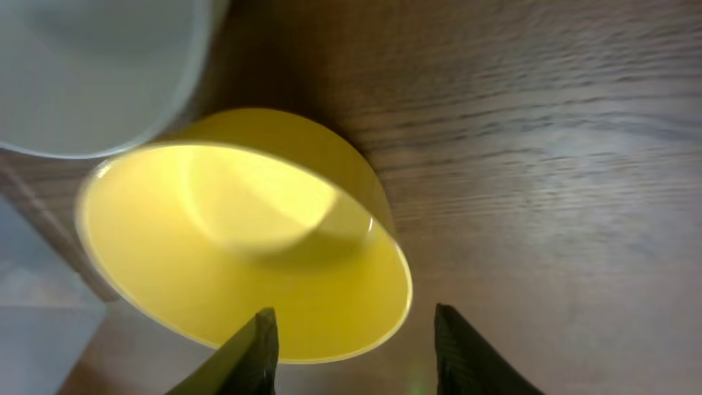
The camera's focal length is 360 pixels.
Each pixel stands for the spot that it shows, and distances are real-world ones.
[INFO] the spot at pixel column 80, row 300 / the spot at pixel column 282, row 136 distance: 8.6 in
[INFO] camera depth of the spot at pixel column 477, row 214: 6.3 in
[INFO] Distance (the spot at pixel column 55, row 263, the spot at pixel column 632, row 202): 12.1 in
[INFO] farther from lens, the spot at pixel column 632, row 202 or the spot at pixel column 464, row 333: the spot at pixel column 632, row 202
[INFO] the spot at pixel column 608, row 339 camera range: 8.0 in
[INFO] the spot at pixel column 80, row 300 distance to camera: 9.2 in
